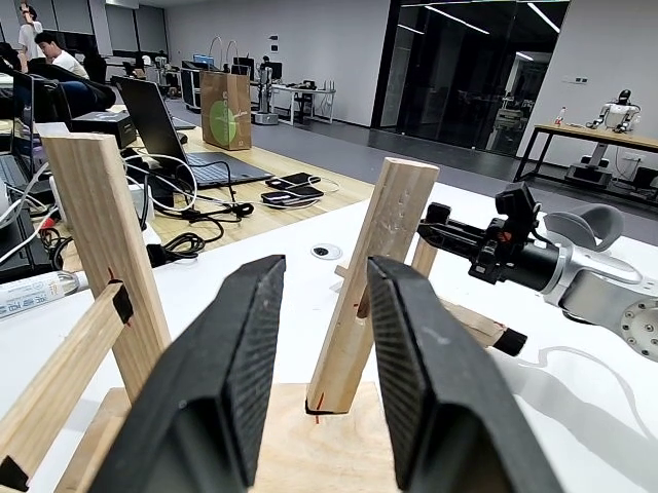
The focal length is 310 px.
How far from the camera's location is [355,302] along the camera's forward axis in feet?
0.79

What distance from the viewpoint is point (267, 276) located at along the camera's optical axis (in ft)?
0.27

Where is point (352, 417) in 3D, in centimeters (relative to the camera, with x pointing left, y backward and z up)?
(-2.1, -26.7, -14.0)

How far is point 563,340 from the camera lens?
0.42m

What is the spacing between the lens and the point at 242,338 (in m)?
0.06

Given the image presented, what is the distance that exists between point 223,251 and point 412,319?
1.690 ft

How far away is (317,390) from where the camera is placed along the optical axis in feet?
0.86

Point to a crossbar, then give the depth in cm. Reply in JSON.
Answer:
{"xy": [62, 383], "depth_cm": 15.3}

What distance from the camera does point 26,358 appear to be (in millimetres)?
312

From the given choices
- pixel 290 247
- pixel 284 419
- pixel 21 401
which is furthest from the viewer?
pixel 290 247

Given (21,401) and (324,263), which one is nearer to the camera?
(21,401)

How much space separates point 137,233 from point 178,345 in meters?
0.18

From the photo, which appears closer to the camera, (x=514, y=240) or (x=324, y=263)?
(x=514, y=240)

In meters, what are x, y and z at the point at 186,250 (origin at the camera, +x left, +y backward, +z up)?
(0.234, -0.517, 0.008)

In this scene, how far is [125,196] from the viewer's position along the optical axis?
8.02 inches

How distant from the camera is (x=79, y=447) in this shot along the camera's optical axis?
0.23 metres

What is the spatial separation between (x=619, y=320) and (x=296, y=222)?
0.55 metres

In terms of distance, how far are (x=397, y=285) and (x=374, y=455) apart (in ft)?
0.74
